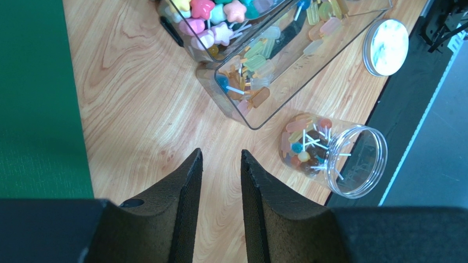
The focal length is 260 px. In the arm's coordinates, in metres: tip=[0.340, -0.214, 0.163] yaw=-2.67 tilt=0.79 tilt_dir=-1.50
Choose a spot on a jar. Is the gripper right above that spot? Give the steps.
Jar: at (333, 148)
Going straight down, the gripper lands at: (173, 120)
Gap right in the picture ≈ 0.156 m
Gap up in the picture ≈ -0.026 m
Picture right, in the arm's axes = (cos(yaw), sin(yaw)) = (cos(-2.67), sin(-2.67)) = (-0.891, -0.454)
Picture up, in the arm's axes = (-sin(yaw), cos(yaw)) = (0.454, -0.891)
Move = gap right × picture right + gap up × picture up = 0.156 × (-0.891, -0.454) + (-0.026) × (0.454, -0.891) = (-0.151, -0.048) m
New position = tip + move = (0.340, -0.214) + (-0.151, -0.048) = (0.189, -0.262) m
Length of the move = √((-0.151)² + (-0.048)²) = 0.158 m
Lined up (within 0.02 m)? 0.158 ≥ 0.02, so no
